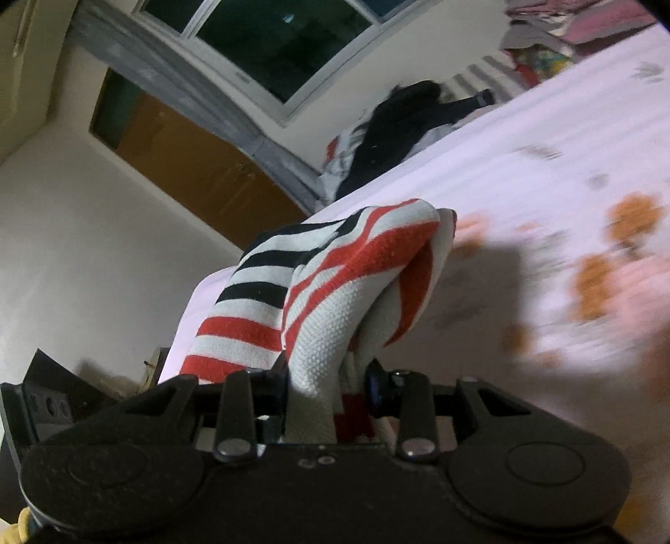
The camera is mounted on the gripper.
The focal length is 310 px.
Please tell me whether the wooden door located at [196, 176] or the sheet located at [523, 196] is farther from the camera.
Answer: the wooden door
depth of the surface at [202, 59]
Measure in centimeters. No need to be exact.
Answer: 150 cm
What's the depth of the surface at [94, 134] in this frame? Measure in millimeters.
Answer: 1934 mm
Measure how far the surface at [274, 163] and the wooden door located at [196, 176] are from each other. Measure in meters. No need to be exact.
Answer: 0.75 m
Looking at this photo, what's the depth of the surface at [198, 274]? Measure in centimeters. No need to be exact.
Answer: 247 cm
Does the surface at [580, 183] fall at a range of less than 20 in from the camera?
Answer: yes
